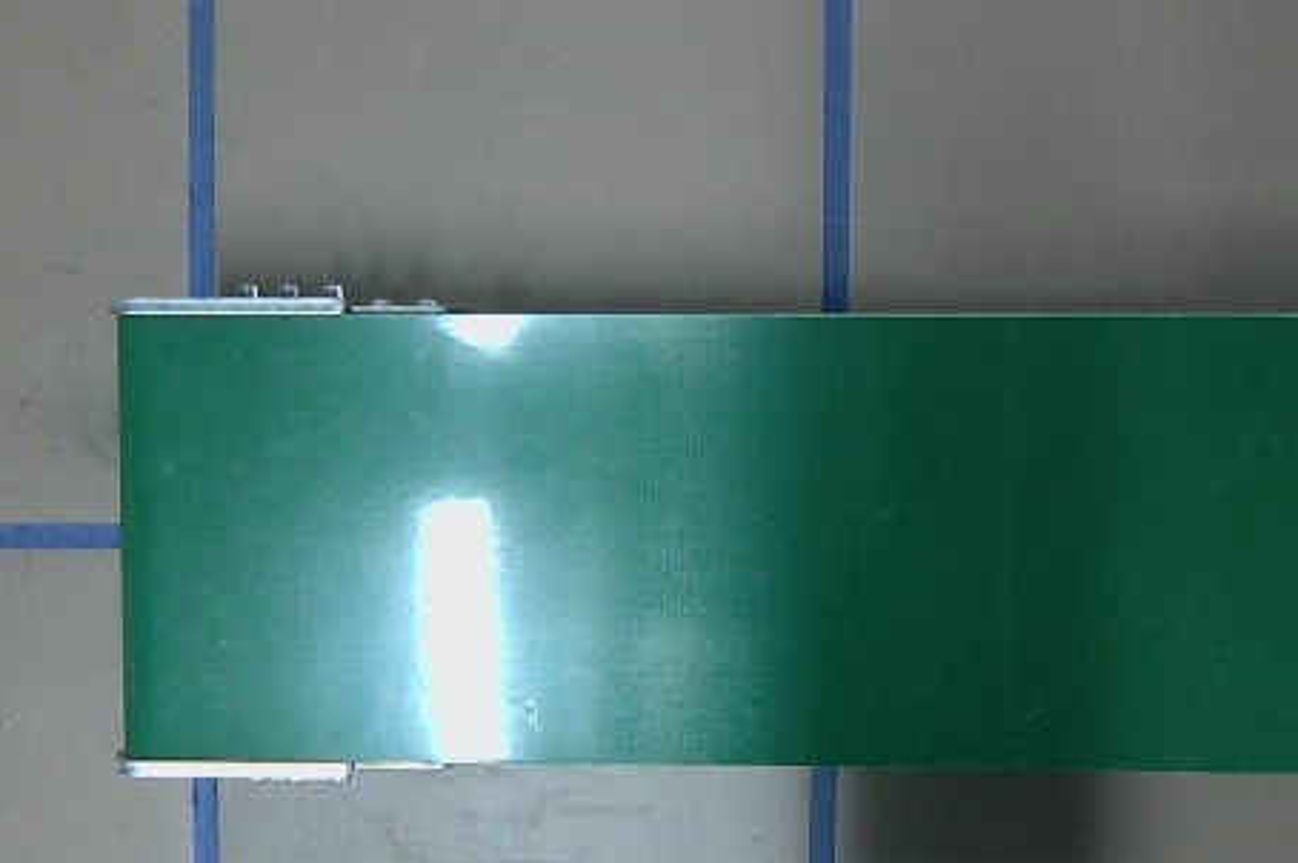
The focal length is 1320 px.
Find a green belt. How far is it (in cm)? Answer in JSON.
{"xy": [1033, 544], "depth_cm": 43.2}
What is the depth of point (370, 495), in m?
0.44
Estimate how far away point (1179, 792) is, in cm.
50.5
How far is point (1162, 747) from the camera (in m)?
0.43
